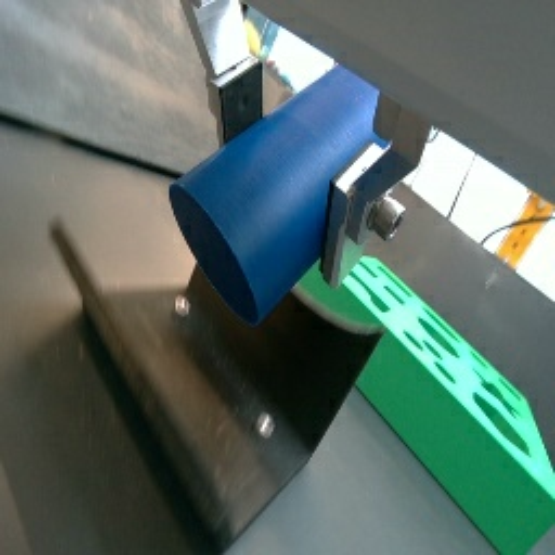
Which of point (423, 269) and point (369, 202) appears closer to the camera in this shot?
point (369, 202)

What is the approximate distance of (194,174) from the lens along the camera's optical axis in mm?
115

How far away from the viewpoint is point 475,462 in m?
0.250

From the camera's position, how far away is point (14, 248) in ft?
0.590

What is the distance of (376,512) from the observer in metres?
0.198

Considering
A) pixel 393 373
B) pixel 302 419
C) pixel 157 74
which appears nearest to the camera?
pixel 302 419

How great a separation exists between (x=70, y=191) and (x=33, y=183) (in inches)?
0.95

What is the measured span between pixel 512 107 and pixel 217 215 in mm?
76

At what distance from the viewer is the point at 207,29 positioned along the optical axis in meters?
0.121

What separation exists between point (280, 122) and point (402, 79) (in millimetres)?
65

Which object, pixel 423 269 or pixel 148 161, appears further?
pixel 423 269

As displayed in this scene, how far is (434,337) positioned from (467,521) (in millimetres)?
173

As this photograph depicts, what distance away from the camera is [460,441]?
0.255m

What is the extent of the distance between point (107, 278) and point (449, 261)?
514 mm

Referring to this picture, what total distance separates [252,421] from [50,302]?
113 mm

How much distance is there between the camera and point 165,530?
0.125 meters

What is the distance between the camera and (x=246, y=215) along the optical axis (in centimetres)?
10.8

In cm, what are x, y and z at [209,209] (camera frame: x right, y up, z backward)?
(-2.0, 1.6, -10.7)

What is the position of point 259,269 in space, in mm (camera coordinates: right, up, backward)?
(-4, 2, -109)

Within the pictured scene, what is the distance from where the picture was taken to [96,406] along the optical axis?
0.144m

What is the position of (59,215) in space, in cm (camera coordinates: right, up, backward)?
(-14.1, 3.1, -22.3)

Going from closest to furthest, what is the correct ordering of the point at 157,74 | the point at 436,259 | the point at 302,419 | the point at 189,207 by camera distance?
the point at 189,207 < the point at 302,419 < the point at 157,74 < the point at 436,259

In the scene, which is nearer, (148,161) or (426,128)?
(426,128)
